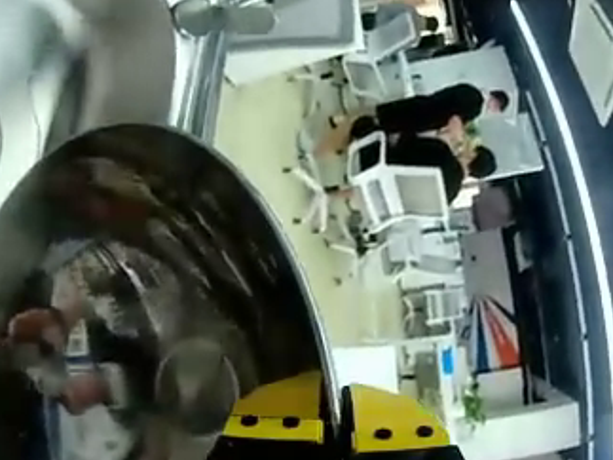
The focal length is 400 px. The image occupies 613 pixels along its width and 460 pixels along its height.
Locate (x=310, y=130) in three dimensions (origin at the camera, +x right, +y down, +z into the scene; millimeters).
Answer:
(25, -762, 3028)

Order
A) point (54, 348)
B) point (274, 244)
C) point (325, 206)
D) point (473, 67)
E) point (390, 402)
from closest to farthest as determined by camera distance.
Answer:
point (390, 402) → point (274, 244) → point (54, 348) → point (325, 206) → point (473, 67)

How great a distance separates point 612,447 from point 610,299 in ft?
5.930

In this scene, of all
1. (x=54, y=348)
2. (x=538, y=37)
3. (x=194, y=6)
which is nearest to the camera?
(x=54, y=348)

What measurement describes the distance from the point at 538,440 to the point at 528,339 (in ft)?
4.516

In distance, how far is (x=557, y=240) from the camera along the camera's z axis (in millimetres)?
4190

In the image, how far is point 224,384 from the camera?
0.491 ft

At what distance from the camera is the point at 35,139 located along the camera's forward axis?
0.349 metres

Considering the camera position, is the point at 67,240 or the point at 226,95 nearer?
the point at 67,240

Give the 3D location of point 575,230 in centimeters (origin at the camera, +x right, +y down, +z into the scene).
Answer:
(290.9, 8.4, 368.4)

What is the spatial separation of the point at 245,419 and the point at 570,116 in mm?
4214

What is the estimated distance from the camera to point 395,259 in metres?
3.010

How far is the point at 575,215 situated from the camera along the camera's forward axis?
143.89 inches

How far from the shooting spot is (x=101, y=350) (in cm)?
16.3

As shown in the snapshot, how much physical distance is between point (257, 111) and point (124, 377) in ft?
7.657

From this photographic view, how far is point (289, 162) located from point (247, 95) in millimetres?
584

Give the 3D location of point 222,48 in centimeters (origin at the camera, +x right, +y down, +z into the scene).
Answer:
(-10.5, -21.5, 44.4)

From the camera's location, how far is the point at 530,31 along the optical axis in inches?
135.30

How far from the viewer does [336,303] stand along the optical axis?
3.036 m

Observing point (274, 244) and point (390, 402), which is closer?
point (390, 402)

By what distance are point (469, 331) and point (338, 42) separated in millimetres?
4849

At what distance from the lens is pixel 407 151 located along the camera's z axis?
2448mm

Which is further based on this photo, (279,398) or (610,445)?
(610,445)
